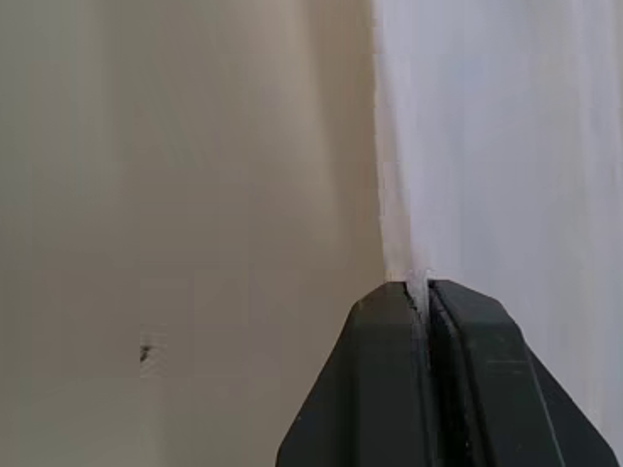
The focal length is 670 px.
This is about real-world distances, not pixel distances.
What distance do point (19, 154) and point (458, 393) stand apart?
0.245 feet

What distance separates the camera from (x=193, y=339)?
0.362 feet

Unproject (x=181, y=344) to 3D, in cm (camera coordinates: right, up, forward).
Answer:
(-2.1, -1.8, 10.9)

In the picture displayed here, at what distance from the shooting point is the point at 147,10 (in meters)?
0.118

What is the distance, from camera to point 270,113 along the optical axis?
0.125 meters

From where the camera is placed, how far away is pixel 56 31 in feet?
0.359

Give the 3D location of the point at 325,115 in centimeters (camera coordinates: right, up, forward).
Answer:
(0.3, 2.3, 13.0)

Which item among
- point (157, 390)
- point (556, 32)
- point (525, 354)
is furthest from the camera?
point (556, 32)

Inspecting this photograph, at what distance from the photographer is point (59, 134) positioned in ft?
0.351

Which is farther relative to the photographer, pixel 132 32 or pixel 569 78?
pixel 569 78

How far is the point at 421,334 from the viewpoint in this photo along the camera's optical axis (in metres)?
0.076

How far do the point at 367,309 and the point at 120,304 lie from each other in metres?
0.044

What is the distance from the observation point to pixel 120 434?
103mm

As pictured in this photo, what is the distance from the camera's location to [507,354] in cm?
7.1

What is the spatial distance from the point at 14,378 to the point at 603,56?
0.160 metres

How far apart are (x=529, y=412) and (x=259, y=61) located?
0.281 feet

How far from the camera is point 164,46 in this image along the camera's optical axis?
4.66 inches

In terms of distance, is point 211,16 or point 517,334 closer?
point 517,334

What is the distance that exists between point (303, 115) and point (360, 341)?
0.065 metres

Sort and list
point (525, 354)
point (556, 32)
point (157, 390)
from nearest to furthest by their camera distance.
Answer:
point (525, 354) < point (157, 390) < point (556, 32)

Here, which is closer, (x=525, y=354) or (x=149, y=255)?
(x=525, y=354)

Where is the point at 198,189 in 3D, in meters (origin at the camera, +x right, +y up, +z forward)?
(-0.019, 0.007, 0.116)
